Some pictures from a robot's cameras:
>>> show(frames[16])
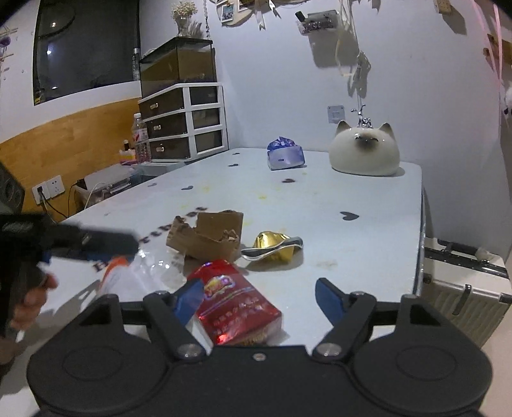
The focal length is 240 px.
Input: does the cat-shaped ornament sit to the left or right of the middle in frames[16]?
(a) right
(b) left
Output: (a) right
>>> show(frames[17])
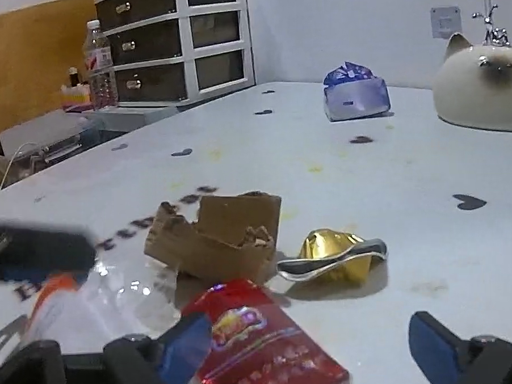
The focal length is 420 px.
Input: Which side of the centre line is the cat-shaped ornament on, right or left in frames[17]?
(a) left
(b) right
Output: (b) right
